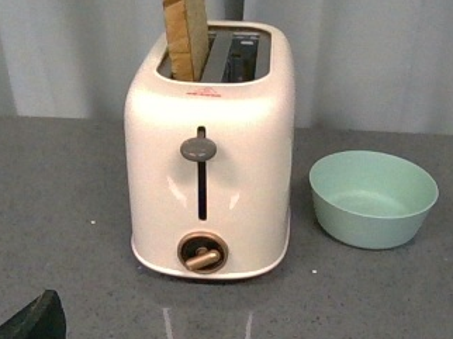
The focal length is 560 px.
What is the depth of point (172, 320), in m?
0.432
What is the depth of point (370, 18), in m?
0.649
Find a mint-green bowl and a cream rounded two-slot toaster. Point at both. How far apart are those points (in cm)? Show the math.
Mint-green bowl: at (372, 196), depth ≈ 57.3 cm
Cream rounded two-slot toaster: at (210, 139), depth ≈ 37.8 cm
Offset in the image plane ≈ 16.1 cm
Depth offset = 57.3 − 37.8 = 19.5 cm
Straight-line distance = √(offset in the image plane² + depth offset²) = √(16.1² + 19.5²) = 25.3 cm
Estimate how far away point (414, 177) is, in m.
0.545
